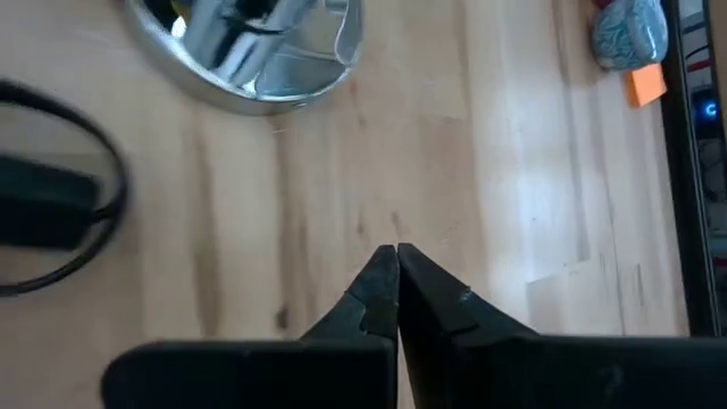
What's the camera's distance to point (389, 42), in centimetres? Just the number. 20.5
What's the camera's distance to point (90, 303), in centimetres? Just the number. 12.3
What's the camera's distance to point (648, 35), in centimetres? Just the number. 30.1
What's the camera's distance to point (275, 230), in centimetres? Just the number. 15.9
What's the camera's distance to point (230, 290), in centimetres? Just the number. 14.7
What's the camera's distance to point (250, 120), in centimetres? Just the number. 15.9
